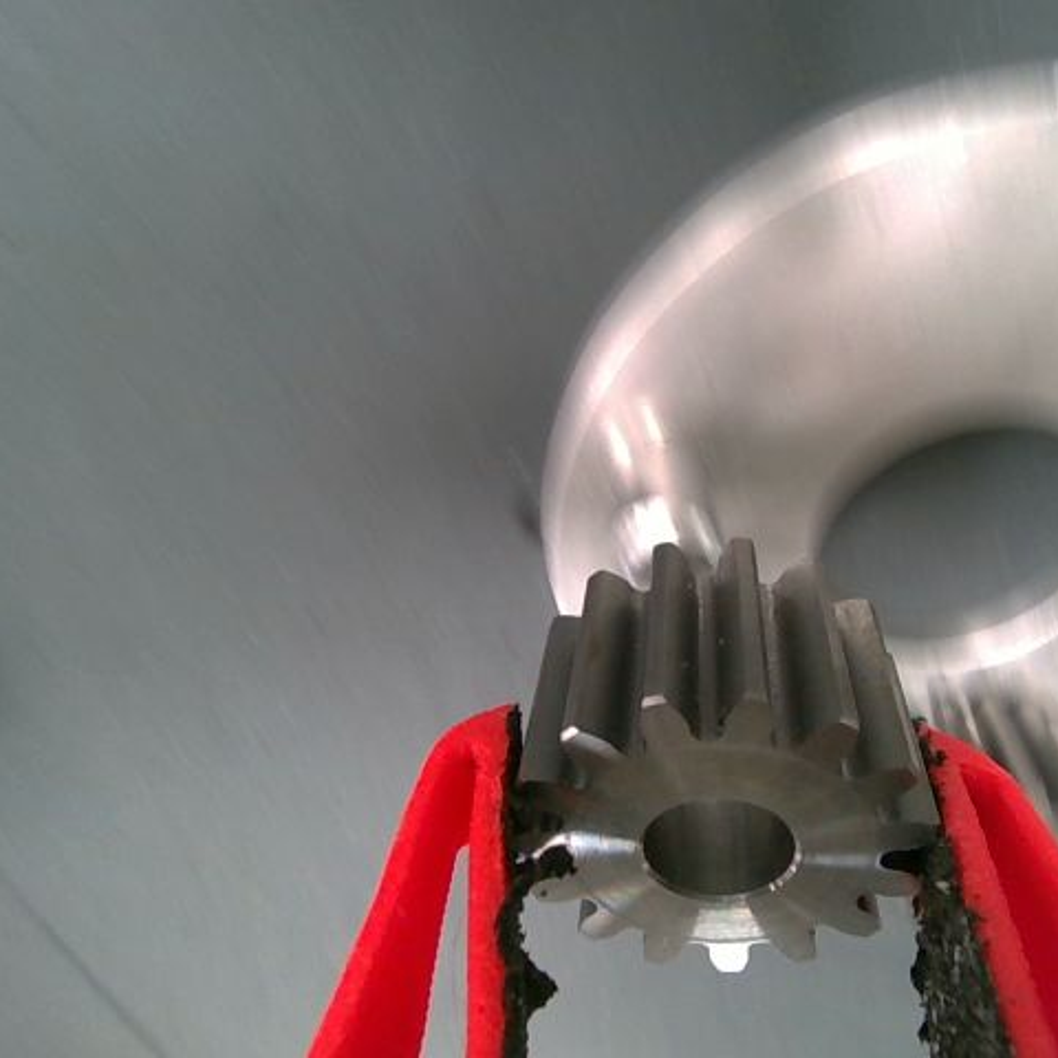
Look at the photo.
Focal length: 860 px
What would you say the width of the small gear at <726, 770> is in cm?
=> 3.6 centimetres
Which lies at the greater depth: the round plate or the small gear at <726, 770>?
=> the round plate
